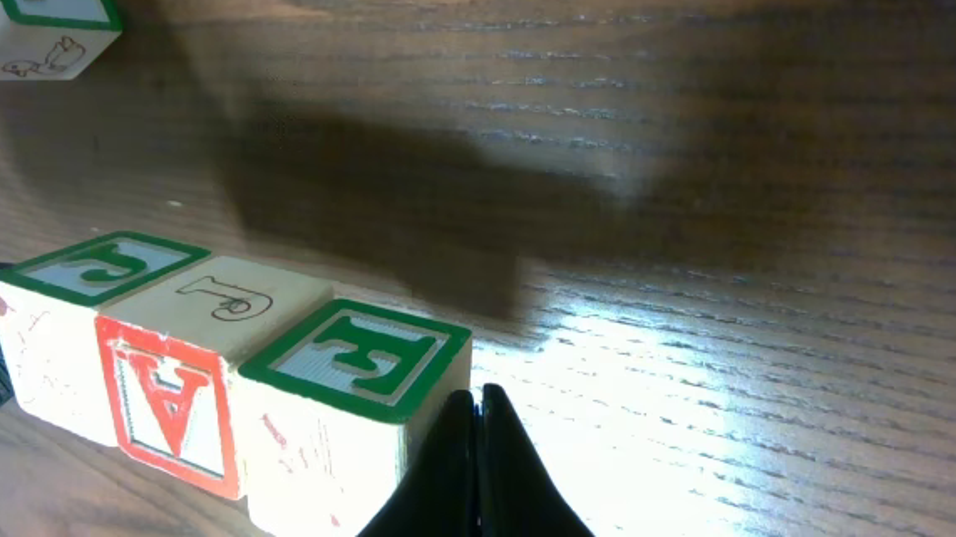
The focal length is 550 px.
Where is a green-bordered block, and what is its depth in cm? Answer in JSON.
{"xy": [51, 293], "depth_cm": 9.6}
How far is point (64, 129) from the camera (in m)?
0.177
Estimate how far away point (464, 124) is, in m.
0.118
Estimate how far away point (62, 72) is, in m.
0.161
